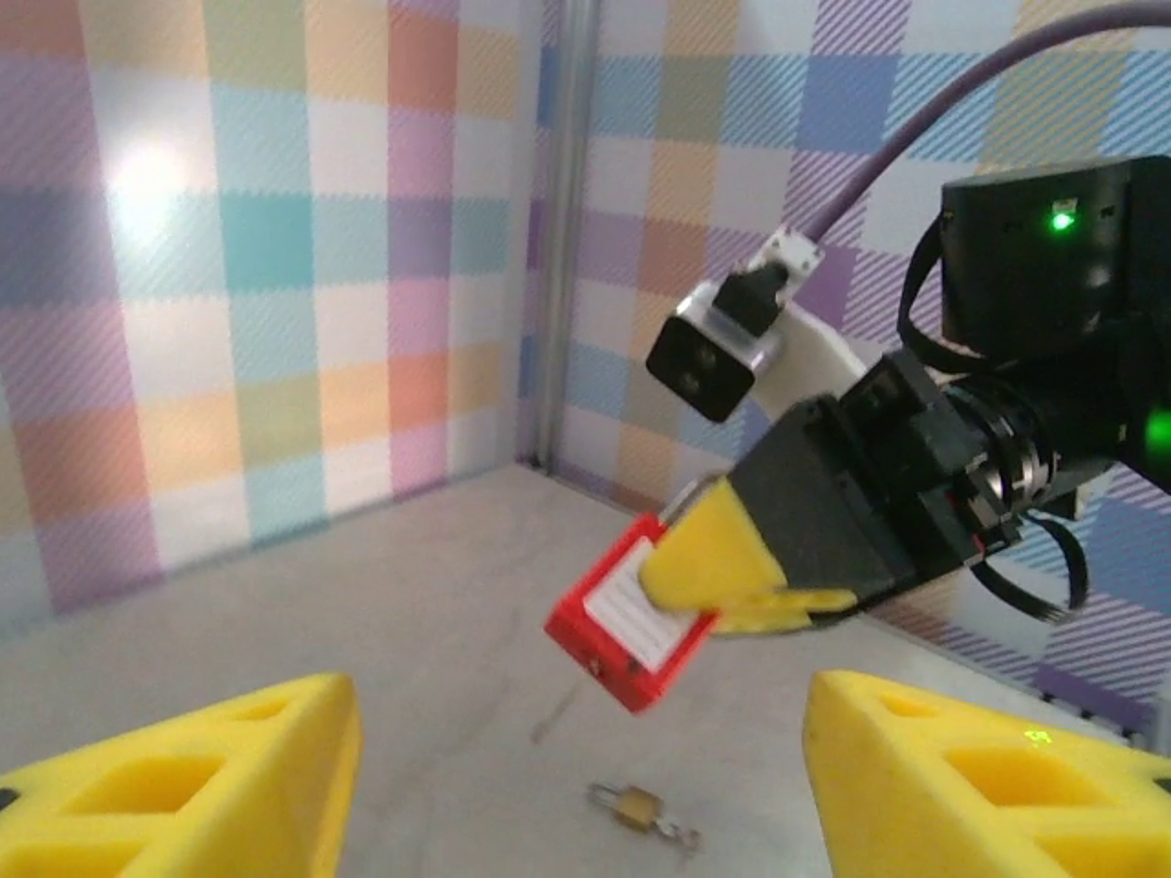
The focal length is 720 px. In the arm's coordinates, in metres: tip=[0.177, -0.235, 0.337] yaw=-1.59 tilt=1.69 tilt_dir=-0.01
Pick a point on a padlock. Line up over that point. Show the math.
Padlock: at (623, 633)
Where the gripper would land: below the picture
Error right in the picture ~ 0.018 m
Error up in the picture ~ 0.097 m
Picture right, in the arm's axes = (cos(yaw), sin(yaw)) = (cos(-1.59), sin(-1.59)) = (-0.019, -1.000)
Picture up, in the arm's axes = (-sin(yaw), cos(yaw)) = (1.000, -0.019)
Move = error right * picture right + error up * picture up = 0.018 * (-0.019, -1.000) + 0.097 * (1.000, -0.019) = (0.097, -0.020) m
Target = tip + move = (0.177, -0.235) + (0.097, -0.020) = (0.274, -0.255) m
Length of the move = sqrt(0.097**2 + (-0.020)**2) = 0.099 m
Lined up to begin with (within 0.02 m)? 0.099 >= 0.02, so no
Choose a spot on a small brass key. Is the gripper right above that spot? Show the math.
Small brass key: at (641, 805)
Where the gripper would land: below the picture
Error right in the picture ~ 0.072 m
Error up in the picture ~ 0.282 m
Picture right, in the arm's axes = (cos(yaw), sin(yaw)) = (cos(-1.59), sin(-1.59)) = (-0.019, -1.000)
Picture up, in the arm's axes = (-sin(yaw), cos(yaw)) = (1.000, -0.019)
Move = error right * picture right + error up * picture up = 0.072 * (-0.019, -1.000) + 0.282 * (1.000, -0.019) = (0.281, -0.077) m
Target = tip + move = (0.177, -0.235) + (0.281, -0.077) = (0.458, -0.312) m
Length of the move = sqrt(0.281**2 + (-0.077)**2) = 0.291 m
Lined up (within 0.02 m)? 0.291 >= 0.02, so no
